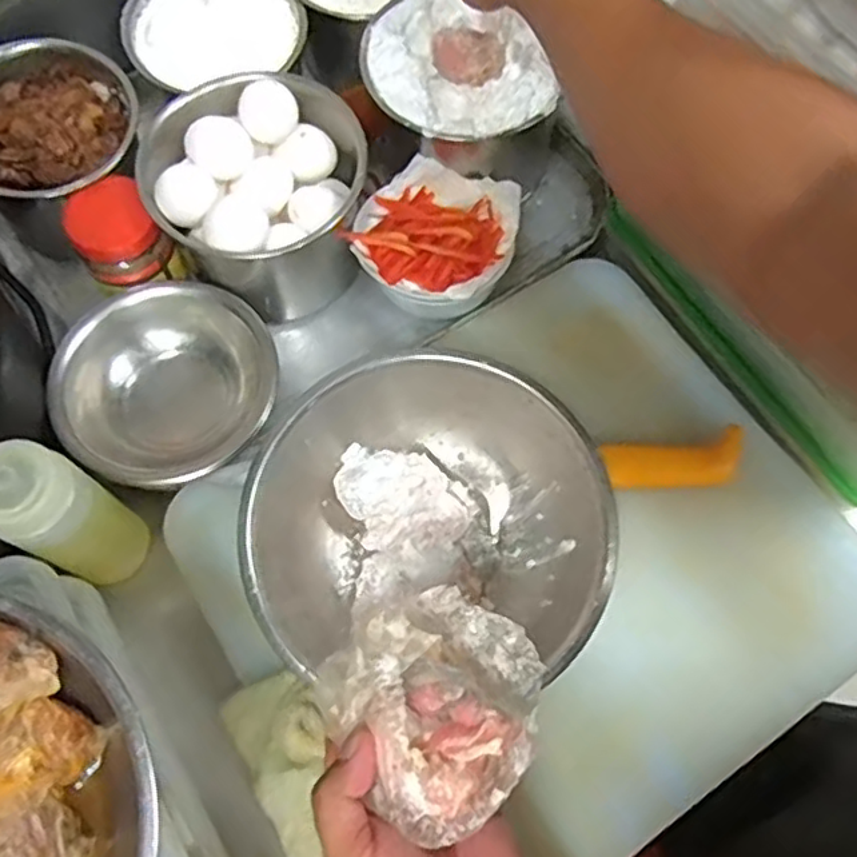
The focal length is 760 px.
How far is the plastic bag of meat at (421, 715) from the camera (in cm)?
34.9
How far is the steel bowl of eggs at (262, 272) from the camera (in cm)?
55.6
